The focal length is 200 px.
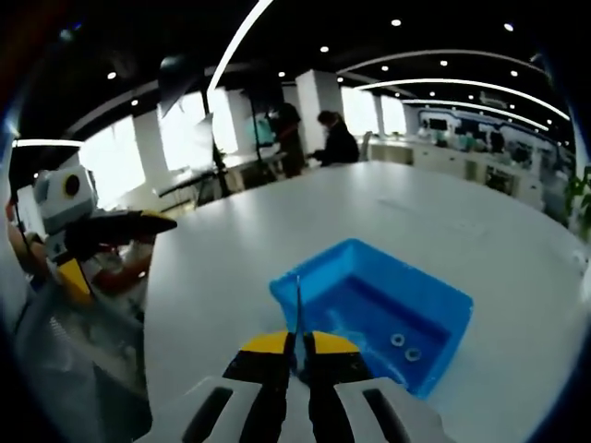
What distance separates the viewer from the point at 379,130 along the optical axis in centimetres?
501.7

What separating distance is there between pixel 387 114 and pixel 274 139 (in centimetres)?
514.6

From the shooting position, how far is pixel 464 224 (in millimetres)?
323

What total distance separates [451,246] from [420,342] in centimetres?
21.4

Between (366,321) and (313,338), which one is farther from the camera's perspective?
(366,321)

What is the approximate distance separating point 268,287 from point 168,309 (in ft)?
0.525

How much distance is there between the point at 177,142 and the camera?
10.690 feet

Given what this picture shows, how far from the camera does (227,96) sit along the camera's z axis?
3343 mm

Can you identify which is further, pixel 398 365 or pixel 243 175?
pixel 243 175

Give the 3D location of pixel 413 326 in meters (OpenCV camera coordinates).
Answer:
(0.122, 0.096, 0.166)

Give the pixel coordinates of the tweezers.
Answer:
(297, 314)

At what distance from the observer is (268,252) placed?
0.340m

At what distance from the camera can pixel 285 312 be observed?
0.603 feet

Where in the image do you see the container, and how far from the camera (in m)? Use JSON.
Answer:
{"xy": [369, 308], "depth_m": 0.201}

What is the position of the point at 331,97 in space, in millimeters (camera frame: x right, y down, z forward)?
(709, -2917, 3309)

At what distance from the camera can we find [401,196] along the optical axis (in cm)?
50.5

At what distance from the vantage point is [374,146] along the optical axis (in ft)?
9.926

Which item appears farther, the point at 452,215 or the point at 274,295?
the point at 452,215

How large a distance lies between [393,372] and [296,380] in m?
0.089
